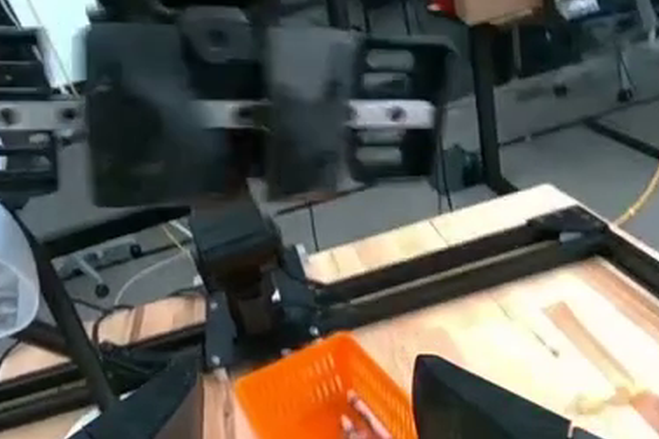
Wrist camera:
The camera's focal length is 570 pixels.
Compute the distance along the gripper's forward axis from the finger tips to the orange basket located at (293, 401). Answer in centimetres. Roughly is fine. The orange basket located at (293, 401): 34 cm.
